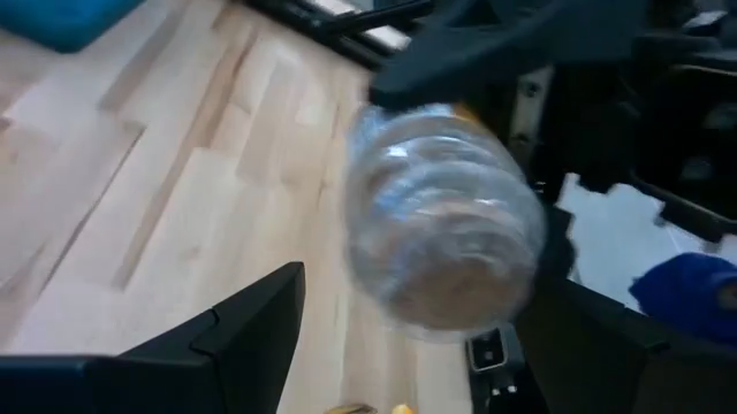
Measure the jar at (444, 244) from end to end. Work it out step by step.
True span ~ 5.0 cm
Edges: (444, 104), (444, 332)
Span in pixels = 332 - 104 = 228 px
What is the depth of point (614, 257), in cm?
239.8
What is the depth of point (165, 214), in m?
0.311
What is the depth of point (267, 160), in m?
0.398
